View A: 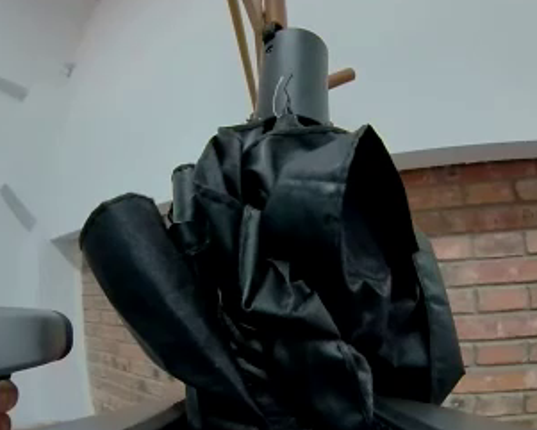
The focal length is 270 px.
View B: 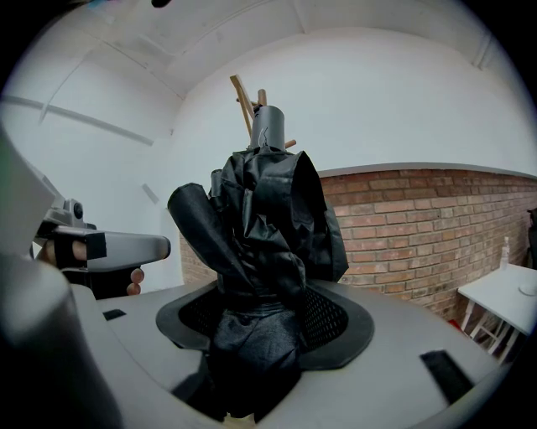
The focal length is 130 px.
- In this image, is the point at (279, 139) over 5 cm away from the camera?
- Yes.
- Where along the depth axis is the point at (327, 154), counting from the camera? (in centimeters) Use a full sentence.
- The point at (327, 154) is at a depth of 49.5 cm.
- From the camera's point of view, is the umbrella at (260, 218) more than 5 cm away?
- Yes.
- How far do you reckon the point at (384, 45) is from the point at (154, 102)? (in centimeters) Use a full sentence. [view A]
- The segment joining the point at (384, 45) and the point at (154, 102) has a length of 66.0 cm.
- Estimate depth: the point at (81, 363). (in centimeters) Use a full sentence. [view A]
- Looking through the camera, the point at (81, 363) is about 95.8 cm away.
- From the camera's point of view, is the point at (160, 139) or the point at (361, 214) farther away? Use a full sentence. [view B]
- Of the point at (361, 214) and the point at (160, 139), the more distant from the viewpoint is the point at (160, 139).
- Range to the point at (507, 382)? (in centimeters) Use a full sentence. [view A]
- Seen from the camera, the point at (507, 382) lies at a depth of 36.7 cm.
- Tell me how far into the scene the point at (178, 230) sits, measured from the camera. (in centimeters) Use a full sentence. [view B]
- The z-distance from the camera to the point at (178, 230) is 111.0 cm.
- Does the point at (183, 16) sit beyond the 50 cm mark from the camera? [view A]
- Yes.
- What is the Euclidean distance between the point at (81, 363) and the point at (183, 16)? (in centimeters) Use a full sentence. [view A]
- The actual distance between the point at (81, 363) and the point at (183, 16) is close to 142.7 cm.
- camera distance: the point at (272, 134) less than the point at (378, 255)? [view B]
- Yes.
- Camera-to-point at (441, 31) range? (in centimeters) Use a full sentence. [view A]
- From where the picture was taken, the point at (441, 31) is about 47.0 cm away.
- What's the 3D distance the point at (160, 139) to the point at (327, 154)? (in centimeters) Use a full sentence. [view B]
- As the crow flies, the point at (160, 139) to the point at (327, 154) is 161.9 cm.
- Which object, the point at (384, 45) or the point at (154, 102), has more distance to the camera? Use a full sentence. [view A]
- Between the point at (154, 102) and the point at (384, 45), the one that lies farther from the camera is the point at (154, 102).
